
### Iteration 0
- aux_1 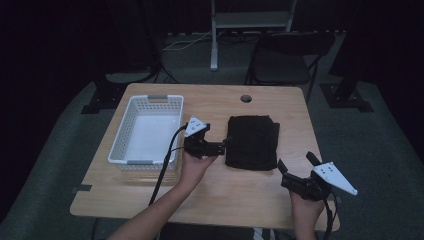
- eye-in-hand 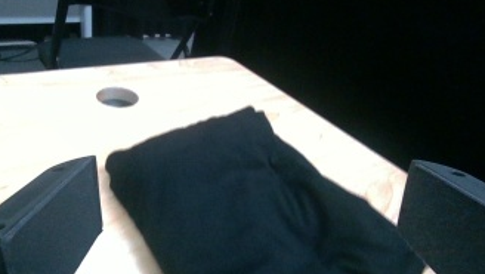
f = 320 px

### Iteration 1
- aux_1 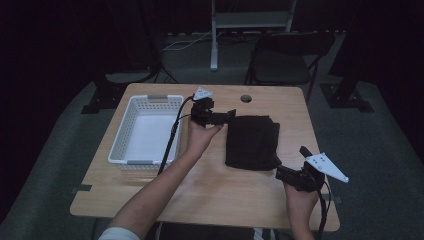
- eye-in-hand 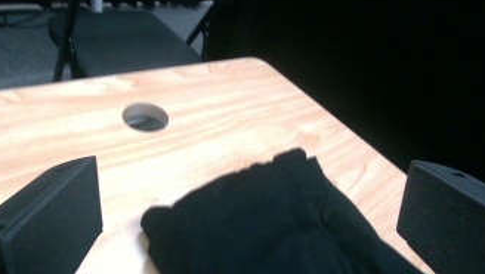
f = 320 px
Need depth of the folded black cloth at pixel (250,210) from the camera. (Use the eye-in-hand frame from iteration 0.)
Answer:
24 cm
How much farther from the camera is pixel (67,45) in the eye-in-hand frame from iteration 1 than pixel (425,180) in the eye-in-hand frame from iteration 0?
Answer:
66 cm
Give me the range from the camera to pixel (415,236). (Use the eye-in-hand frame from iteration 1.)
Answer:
9 cm
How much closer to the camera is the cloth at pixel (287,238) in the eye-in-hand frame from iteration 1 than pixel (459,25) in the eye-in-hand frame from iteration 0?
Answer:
57 cm
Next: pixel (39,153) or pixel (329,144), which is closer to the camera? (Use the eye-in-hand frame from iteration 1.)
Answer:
Pixel (39,153)
